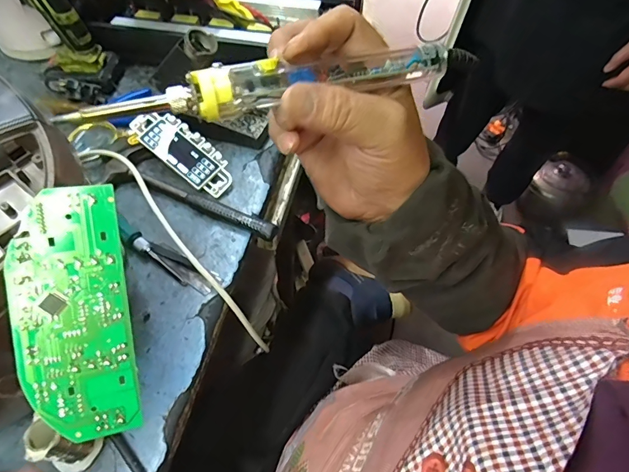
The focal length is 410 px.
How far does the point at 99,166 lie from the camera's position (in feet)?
1.891

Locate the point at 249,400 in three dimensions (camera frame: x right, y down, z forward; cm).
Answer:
(-8.9, 22.4, 56.6)

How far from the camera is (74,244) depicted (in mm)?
254

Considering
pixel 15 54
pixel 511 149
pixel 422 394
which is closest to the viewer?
pixel 422 394

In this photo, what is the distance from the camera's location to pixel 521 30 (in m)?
0.942

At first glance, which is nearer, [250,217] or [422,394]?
[422,394]

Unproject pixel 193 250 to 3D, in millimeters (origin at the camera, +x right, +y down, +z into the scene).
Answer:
(-148, 18, 504)

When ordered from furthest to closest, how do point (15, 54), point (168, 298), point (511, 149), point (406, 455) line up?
1. point (511, 149)
2. point (15, 54)
3. point (168, 298)
4. point (406, 455)

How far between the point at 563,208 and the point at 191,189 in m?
1.374

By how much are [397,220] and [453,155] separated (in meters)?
1.382

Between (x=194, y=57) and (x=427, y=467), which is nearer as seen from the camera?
(x=427, y=467)

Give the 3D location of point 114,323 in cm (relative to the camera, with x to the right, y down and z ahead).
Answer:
(-12.7, 5.5, 26.2)

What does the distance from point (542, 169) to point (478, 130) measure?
29.7 cm

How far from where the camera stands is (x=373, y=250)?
10.89 inches

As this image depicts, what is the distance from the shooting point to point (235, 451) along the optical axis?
0.496 metres

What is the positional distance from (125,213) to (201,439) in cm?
29.3

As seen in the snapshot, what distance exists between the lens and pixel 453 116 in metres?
1.351

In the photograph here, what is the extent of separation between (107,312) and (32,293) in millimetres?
43

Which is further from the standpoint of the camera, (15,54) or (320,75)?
(15,54)

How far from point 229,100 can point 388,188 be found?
107 mm

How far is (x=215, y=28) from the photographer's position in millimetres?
677

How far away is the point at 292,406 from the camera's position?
23.48 inches

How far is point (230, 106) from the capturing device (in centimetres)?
21.3
